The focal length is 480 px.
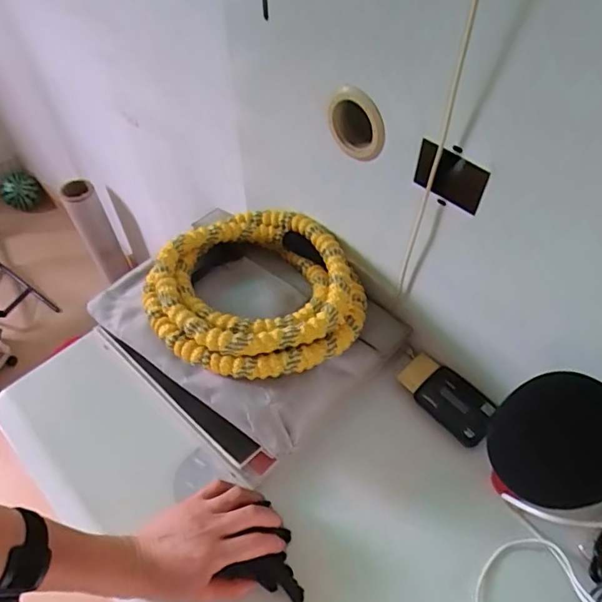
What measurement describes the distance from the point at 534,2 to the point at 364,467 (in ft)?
1.58

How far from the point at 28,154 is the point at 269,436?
5.319 feet

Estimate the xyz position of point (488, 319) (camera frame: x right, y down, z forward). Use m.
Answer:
(0.212, 0.021, 0.548)

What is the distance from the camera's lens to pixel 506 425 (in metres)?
0.46

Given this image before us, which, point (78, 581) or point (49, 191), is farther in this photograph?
point (49, 191)

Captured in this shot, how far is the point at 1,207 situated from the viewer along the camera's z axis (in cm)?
177.9

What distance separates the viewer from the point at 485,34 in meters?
0.35

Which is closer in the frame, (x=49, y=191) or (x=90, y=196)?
(x=90, y=196)

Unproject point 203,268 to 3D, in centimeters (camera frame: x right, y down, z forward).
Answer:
(-13.2, -4.4, 66.0)

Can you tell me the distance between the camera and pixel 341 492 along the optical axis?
56.1 centimetres

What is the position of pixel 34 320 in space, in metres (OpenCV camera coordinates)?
(-0.885, 0.063, 1.610)

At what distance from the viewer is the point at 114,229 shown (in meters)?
1.45

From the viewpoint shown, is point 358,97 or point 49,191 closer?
point 358,97

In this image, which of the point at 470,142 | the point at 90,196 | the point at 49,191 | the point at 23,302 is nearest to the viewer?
the point at 470,142

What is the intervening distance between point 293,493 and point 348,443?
93 millimetres

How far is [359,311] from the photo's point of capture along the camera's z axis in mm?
579

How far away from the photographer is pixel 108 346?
2.091 feet

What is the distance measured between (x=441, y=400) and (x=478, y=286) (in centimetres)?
15.0

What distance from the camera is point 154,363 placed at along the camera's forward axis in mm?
570

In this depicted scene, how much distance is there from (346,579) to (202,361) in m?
0.27

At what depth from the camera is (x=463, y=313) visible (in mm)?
561

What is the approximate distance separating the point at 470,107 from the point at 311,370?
0.999 feet

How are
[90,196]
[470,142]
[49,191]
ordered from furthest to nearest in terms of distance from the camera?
[49,191], [90,196], [470,142]
